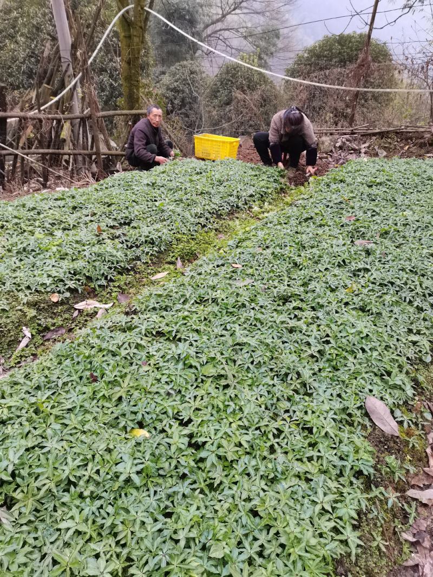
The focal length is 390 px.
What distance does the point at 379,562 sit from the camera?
67.6 inches

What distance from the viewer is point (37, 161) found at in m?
6.59

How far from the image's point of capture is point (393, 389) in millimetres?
2418

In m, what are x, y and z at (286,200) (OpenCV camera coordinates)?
(1.03, -1.30, 5.75)

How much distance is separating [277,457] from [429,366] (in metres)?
1.39

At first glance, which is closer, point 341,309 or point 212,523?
point 212,523

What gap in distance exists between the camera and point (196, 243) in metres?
4.47

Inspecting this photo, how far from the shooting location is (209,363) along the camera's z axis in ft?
7.98

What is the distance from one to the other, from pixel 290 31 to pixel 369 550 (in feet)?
59.5

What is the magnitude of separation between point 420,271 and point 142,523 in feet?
9.70

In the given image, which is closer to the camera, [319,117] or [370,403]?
[370,403]

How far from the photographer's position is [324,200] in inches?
199

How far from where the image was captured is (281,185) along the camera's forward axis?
634cm

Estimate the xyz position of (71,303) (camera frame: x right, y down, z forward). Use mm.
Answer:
(-1276, 134, 3432)

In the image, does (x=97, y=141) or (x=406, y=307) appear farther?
(x=97, y=141)

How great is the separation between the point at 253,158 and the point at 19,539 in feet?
28.8

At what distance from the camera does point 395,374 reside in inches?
97.2

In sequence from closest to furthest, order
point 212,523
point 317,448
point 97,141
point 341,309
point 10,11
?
point 212,523 → point 317,448 → point 341,309 → point 97,141 → point 10,11

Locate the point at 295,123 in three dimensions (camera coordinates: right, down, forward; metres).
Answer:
(1.22, -2.56, 6.01)

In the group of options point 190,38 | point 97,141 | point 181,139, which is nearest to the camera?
point 97,141

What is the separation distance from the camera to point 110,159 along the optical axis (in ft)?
24.1

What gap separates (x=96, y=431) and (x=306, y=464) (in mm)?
1076

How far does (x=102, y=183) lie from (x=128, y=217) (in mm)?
1442
